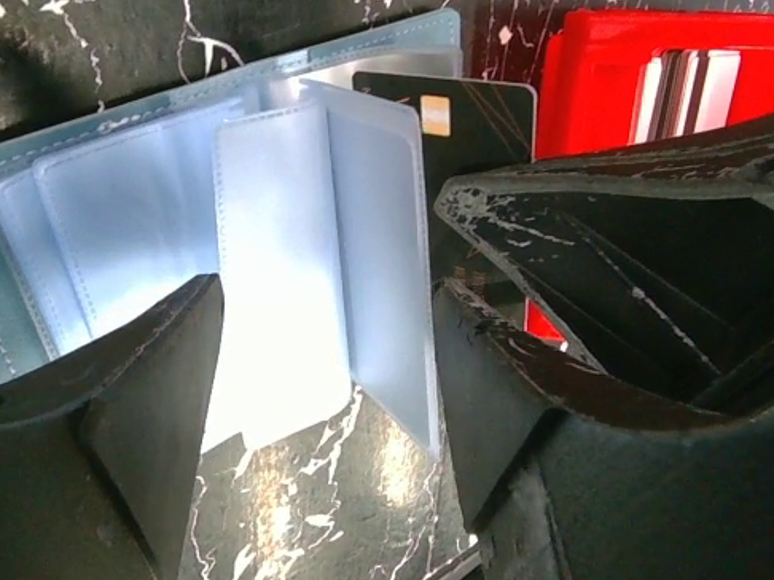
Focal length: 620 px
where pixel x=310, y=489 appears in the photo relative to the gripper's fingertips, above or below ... Below
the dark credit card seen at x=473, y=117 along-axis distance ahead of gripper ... 42mm
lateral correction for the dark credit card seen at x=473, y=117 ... Right
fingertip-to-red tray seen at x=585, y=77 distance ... 120mm
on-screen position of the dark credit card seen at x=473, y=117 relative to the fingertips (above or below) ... Above
